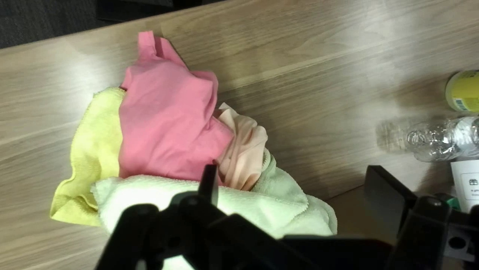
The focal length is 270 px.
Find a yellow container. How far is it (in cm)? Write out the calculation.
Location: (464, 91)
Edges: (461, 71), (461, 111)
Size in pixels = 111 - 71 = 40 px
Real size ≈ 6.6 cm
Depth = focal length × real size / size in pixels = 270 × 6.6 / 40 = 44.5 cm
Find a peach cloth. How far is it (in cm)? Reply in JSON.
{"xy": [247, 150], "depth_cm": 27.2}
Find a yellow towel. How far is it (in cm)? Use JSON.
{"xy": [93, 150], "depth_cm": 32.4}
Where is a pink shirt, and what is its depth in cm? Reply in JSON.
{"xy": [168, 120], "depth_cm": 25.7}
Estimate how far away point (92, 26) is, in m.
1.03
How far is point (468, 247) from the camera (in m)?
0.11
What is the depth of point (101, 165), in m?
0.33
